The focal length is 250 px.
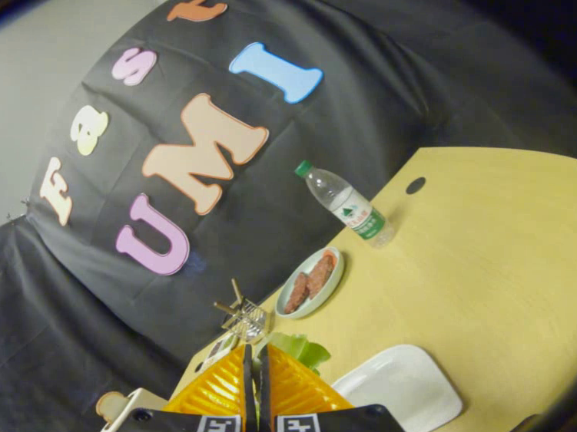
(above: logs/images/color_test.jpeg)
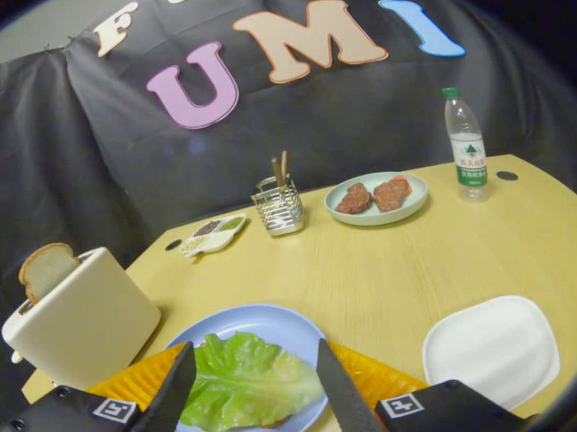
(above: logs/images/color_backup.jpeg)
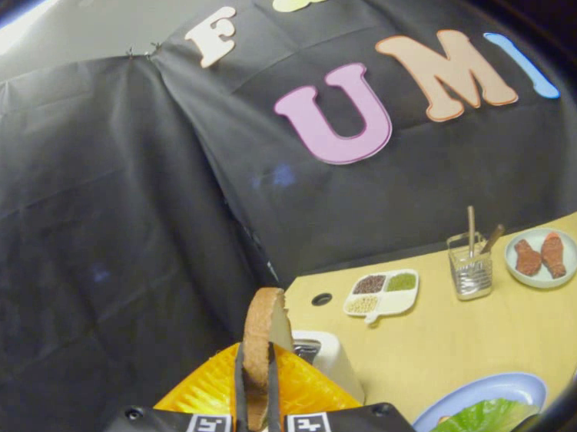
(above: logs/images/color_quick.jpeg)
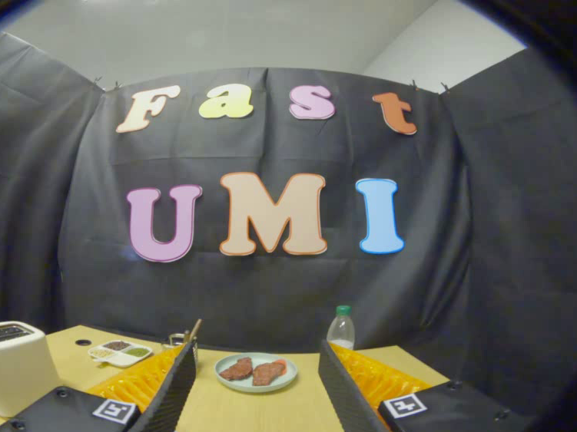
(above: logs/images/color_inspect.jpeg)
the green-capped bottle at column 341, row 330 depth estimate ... 46.9 cm.
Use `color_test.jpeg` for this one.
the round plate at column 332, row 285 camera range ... 45.6 cm.
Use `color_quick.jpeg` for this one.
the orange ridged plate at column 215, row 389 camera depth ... 7.6 cm.
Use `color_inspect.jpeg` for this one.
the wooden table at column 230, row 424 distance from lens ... 27.2 cm.
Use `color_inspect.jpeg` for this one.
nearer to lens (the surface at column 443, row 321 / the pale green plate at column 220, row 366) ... The pale green plate at column 220, row 366.
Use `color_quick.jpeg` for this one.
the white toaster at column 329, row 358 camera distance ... 20.1 cm.
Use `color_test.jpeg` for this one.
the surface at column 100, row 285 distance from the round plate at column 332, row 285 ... 107.4 cm.
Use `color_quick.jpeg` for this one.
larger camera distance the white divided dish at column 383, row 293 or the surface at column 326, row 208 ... The surface at column 326, row 208.
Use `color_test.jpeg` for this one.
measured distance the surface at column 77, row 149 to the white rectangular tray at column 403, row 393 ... 134.7 cm.
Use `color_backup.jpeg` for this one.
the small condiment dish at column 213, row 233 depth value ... 60.4 cm.
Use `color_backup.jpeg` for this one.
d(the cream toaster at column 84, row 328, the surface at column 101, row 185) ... 81.4 cm.
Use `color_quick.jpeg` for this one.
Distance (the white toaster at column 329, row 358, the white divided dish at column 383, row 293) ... 34.9 cm.
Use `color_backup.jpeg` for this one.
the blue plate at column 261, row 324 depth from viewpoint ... 25.7 cm.
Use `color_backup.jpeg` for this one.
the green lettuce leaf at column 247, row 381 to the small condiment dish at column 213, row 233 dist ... 47.2 cm.
